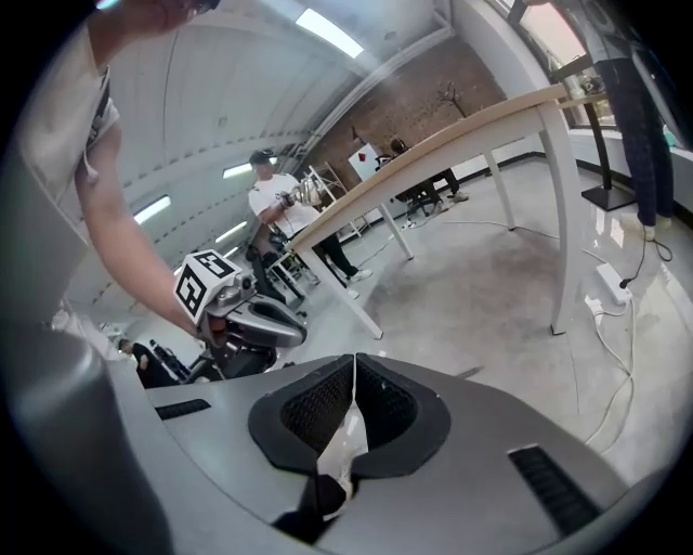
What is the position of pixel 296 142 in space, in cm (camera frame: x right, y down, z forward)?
(-118.5, -288.8, 287.1)

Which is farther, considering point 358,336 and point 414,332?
point 358,336

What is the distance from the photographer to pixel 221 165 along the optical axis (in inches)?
80.61

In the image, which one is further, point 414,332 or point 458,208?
point 458,208

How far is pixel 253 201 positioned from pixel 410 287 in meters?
1.331

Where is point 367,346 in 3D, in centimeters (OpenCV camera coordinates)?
(10.2, 43.3, 97.4)

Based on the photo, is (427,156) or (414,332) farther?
(414,332)

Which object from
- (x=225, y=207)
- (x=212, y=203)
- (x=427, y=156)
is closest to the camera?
(x=427, y=156)

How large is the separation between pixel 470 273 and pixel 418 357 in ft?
2.015

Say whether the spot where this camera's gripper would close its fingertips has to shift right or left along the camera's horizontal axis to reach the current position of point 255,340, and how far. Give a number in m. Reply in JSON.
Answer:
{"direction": "left", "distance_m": 0.114}

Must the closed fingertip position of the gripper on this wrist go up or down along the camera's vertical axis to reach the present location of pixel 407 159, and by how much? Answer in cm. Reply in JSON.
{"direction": "up", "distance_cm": 30.8}

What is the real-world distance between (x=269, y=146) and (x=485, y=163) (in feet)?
12.766

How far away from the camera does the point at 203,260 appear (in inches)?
6.63

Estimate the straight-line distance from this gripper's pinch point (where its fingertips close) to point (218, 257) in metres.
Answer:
0.225

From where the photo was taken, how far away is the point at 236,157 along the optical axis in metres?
2.181

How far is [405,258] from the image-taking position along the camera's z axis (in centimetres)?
157.7

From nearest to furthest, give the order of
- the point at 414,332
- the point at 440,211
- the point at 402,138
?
1. the point at 414,332
2. the point at 440,211
3. the point at 402,138

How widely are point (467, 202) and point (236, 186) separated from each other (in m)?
4.442

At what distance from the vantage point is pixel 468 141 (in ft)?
0.740

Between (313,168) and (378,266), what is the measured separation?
2.720 meters

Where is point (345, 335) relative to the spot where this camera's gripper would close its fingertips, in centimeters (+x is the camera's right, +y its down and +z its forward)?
(-3.2, 38.8, 108.6)

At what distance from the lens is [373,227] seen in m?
3.669

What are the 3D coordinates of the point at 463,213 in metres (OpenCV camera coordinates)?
(1.241, -0.701, 1.541)

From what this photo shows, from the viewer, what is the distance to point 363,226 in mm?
3913

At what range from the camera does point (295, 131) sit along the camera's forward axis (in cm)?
268.5

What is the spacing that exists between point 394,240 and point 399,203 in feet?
3.603

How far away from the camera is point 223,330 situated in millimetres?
177
